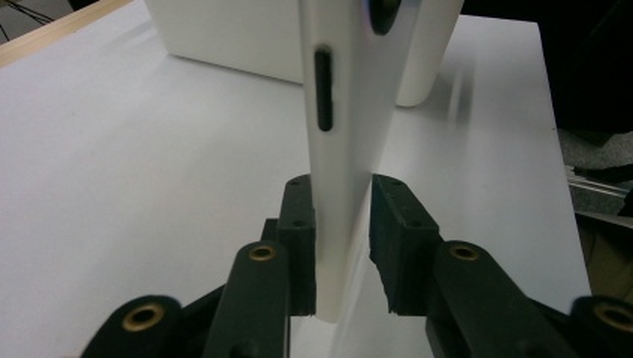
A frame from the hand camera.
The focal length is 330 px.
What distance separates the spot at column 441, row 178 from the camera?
I'd say 227 mm.
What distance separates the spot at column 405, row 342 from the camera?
I'd say 156 mm.
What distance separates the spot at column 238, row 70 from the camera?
I'd say 316 mm.
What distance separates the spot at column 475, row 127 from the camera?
I'd say 265 mm.
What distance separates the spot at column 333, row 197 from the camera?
I'd say 82 mm.
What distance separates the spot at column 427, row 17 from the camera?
I'd say 217 mm.
